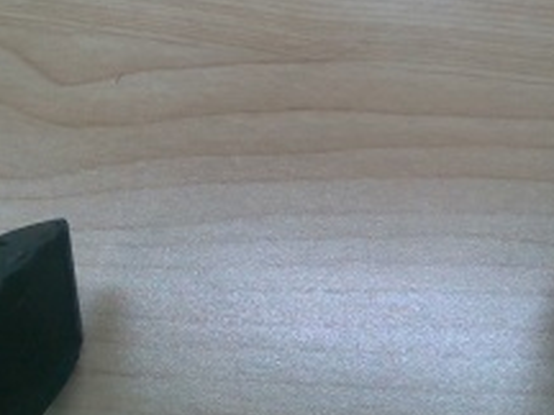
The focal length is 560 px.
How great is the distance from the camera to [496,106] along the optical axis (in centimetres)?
12.0

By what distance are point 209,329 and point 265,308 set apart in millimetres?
11

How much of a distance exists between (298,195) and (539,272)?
48 millimetres

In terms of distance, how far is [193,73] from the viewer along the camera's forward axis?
0.126 meters

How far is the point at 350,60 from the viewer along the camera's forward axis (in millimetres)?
127

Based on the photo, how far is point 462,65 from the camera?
12.5cm

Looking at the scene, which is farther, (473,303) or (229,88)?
(229,88)

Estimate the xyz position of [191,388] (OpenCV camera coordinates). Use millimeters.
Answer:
(-15, 31, 96)

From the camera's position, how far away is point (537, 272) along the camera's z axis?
103 mm

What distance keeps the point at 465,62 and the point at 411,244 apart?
48 mm

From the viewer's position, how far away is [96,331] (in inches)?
3.96

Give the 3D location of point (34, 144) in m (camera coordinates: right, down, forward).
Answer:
(-0.051, -0.013, 0.119)

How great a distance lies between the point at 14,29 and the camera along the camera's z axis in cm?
13.3

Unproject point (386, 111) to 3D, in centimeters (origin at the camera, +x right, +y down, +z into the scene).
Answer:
(2.4, -2.1, 12.0)

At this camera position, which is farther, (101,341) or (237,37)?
(237,37)

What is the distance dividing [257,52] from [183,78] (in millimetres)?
18

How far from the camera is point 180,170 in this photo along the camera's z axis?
0.377 ft

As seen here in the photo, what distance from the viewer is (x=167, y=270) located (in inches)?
4.14

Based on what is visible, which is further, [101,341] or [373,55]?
[373,55]
